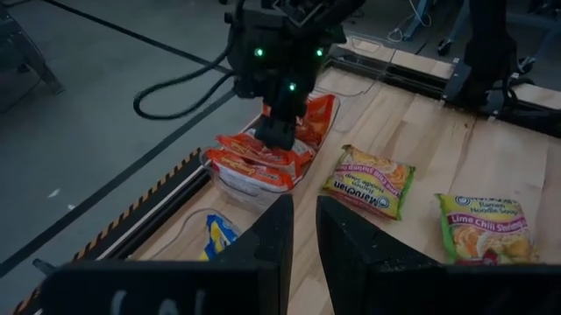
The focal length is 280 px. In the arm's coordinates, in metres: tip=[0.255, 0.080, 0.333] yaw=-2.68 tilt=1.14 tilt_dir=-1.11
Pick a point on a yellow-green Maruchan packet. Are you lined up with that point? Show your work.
Yellow-green Maruchan packet: pixel (486, 232)
Going straight down, the gripper lands: below the picture
Error right in the picture ≈ 0.291 m
Error up in the picture ≈ 0.159 m
Picture right, in the arm's axes = (cos(yaw), sin(yaw)) = (cos(-2.68), sin(-2.68)) = (-0.895, -0.445)
Picture up, in the arm's axes = (-sin(yaw), cos(yaw)) = (0.445, -0.895)
Move = error right × picture right + error up × picture up = 0.291 × (-0.895, -0.445) + 0.159 × (0.445, -0.895) = (-0.190, -0.272) m
Target = tip + move = (0.255, 0.080) + (-0.190, -0.272) = (0.065, -0.192) m
Distance to move = √((-0.190)² + (-0.272)²) = 0.332 m
Lined up (within 0.02 m)? 0.332 ≥ 0.02, so no
